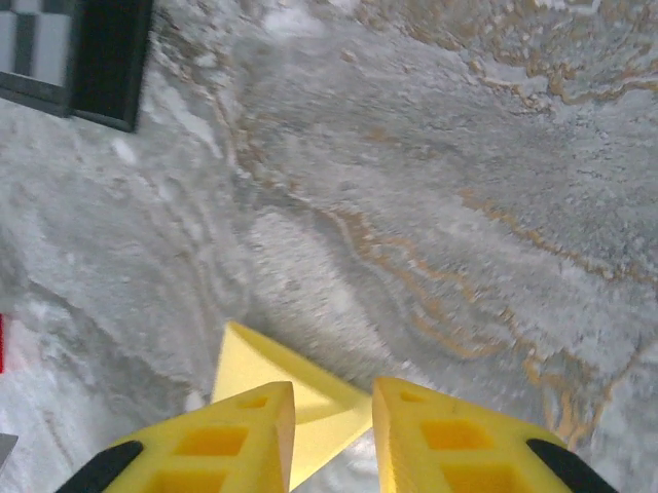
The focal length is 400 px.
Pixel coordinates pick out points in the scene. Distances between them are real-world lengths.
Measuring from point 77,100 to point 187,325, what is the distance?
0.494 feet

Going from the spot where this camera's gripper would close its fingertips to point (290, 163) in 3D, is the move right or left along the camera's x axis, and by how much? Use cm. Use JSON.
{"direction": "left", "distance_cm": 2.1}

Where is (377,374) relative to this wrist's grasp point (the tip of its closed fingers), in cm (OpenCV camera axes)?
(1.9, 2.0, 8.0)

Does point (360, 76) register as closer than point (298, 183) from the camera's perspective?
Yes

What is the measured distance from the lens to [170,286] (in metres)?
0.253

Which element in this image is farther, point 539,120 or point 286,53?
point 286,53

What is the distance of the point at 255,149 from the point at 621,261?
0.165 m

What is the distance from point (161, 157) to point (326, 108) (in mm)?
127

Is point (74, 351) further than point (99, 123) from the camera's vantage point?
Yes

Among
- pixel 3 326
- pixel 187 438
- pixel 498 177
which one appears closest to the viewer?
pixel 187 438

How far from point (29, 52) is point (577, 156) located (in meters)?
0.328

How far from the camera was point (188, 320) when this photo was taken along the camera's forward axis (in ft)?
0.802

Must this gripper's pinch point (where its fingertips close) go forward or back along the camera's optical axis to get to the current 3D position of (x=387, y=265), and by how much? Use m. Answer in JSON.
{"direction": "forward", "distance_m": 0.076}

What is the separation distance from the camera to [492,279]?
146 millimetres

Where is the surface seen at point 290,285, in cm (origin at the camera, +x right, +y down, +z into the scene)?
(-2.0, 1.9, 19.9)

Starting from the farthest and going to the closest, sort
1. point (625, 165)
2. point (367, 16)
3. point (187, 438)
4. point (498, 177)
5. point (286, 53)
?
point (286, 53), point (367, 16), point (498, 177), point (625, 165), point (187, 438)

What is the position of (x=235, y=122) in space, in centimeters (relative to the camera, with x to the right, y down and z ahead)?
(-5.1, -6.7, 21.7)

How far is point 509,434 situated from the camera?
0.210 feet

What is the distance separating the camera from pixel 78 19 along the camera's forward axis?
22.8 centimetres

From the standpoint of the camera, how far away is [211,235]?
231 mm

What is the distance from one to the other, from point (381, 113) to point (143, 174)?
0.176 m

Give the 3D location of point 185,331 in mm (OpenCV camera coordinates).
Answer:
(-89, 52, 246)

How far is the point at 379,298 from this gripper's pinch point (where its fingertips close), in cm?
8.2

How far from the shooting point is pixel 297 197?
195mm

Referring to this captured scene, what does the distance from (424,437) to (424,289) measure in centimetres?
9.9

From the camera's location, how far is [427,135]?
6.23 inches

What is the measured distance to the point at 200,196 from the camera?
0.234 meters
